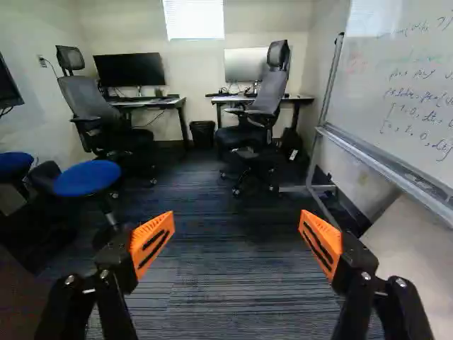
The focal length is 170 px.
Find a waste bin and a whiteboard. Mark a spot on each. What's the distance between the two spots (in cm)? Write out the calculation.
Waste bin: pixel (202, 129), depth ≈ 251.2 cm
Whiteboard: pixel (392, 97), depth ≈ 70.8 cm
Offset across the image ≈ 120.3 cm
Depth offset = 251.2 - 70.8 = 180.4 cm
Total distance = √(offset across the image² + depth offset²) = √(120.3² + 180.4²) = 216.8 cm
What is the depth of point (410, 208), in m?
0.799
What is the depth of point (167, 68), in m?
2.296
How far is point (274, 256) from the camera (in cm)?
110.0
